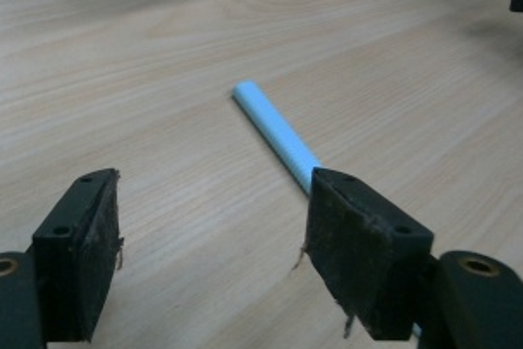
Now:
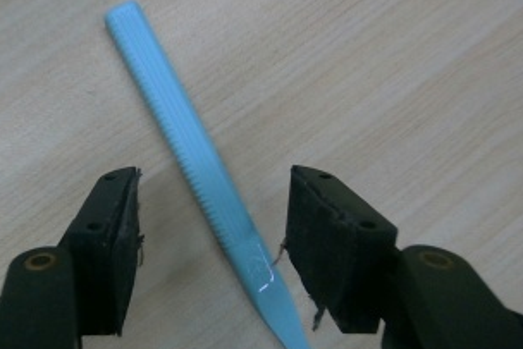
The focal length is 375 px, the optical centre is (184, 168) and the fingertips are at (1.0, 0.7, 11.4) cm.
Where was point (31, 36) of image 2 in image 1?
[182, 95]
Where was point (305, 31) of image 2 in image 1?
[360, 116]
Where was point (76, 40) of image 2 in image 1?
[212, 101]
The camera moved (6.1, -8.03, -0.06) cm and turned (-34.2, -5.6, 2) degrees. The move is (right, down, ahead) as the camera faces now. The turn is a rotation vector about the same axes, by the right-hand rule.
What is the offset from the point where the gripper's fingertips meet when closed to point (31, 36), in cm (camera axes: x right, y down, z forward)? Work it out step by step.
In image 1: (182, 95)
Lens distortion: small
Without the rotation = (182, 95) rotated by (34.2, 5.6, -2) degrees = (218, -212)
Parallax in y = -212 - 36 = -248 px
Pixels from centre = -212 - 168 = -380 px
Depth = (focal length · move down - pixels from centre · move ahead) / parallax = (375 · (-8.03) - (-380) · (-0.06)) / (-248) = (-3011.25 - 22.8) / (-248) = -3034.05 / (-248) = 12.2 cm
Right of the camera = (x - centre x) · depth / focal length = (31 - 184) · 12.2 / 375 = -5.0 cm
Down from the camera = (y - centre y) · depth / focal length = (36 - 168) · 12.2 / 375 = -4.3 cm
From the fingertips = (right, down, depth) - fingertips = (-5.0, -4.3, 12.2) - (1.0, 0.7, 11.4) = (-6.0, -5.0, 0.8) cm
If I closed now, would that point be between the fingertips? no
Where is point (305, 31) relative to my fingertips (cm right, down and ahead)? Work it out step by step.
In image 1: (360, 116)
Lens distortion: small
Without the rotation = (360, 116) rotated by (34.2, 5.6, -2) degrees = (475, -197)
Parallax in y = -197 - 31 = -228 px
Pixels from centre = -197 - 168 = -365 px
Depth = (focal length · move down - pixels from centre · move ahead) / parallax = (375 · (-8.03) - (-365) · (-0.06)) / (-228) = (-3011.25 - 21.9) / (-228) = -3033.15 / (-228) = 13.3 cm
Right of the camera = (x - centre x) · depth / focal length = (305 - 184) · 13.3 / 375 = 4.3 cm
Down from the camera = (y - centre y) · depth / focal length = (31 - 168) · 13.3 / 375 = -4.9 cm
From the fingertips = (right, down, depth) - fingertips = (4.3, -4.9, 13.3) - (1.0, 0.7, 11.4) = (3.3, -5.6, 1.9) cm
If I closed now, would that point be between the fingertips? no
